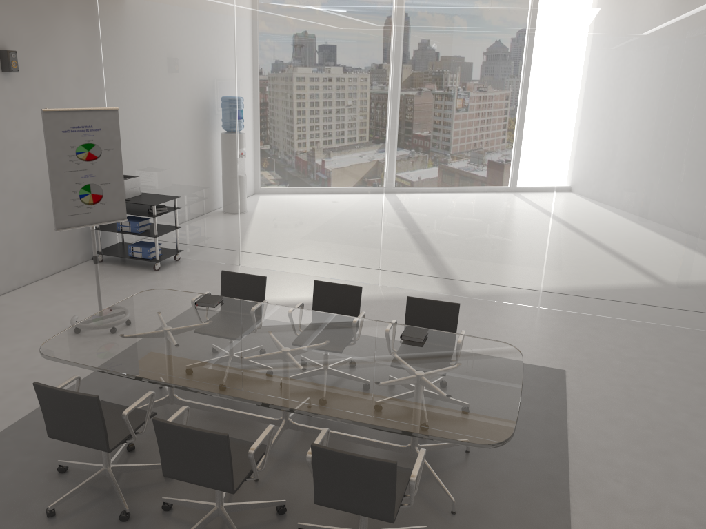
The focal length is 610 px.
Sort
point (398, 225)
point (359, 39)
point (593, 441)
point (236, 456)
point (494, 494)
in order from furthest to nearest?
point (398, 225) → point (359, 39) → point (593, 441) → point (494, 494) → point (236, 456)

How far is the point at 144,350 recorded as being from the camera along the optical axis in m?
3.95

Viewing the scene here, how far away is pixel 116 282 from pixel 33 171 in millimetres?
1539

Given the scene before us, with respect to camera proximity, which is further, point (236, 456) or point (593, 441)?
point (593, 441)

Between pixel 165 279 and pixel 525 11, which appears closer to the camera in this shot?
pixel 525 11

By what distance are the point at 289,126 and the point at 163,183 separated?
1.97m

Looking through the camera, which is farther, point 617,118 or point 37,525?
point 617,118

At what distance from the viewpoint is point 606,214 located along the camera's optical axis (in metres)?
6.43

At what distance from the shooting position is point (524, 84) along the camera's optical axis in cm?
631

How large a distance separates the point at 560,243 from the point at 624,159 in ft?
3.52

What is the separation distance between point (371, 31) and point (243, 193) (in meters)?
2.49

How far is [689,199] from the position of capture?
6.15 m

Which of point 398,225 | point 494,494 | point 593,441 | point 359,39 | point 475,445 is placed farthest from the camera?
point 398,225

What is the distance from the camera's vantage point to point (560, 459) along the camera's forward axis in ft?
13.8

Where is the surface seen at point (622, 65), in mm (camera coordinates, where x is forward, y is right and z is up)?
(5991, 2638, 1956)

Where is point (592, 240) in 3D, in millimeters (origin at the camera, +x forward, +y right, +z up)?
(6542, 2563, 262)

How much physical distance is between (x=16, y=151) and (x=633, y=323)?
22.8 feet

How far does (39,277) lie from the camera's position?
7.19 m

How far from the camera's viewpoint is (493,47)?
6295 millimetres

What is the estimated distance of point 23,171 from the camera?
22.2 ft

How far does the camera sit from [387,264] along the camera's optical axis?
733 centimetres

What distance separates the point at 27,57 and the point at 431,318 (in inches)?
207

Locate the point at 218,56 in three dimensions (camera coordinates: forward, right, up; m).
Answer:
(7.23, -1.59, 2.46)
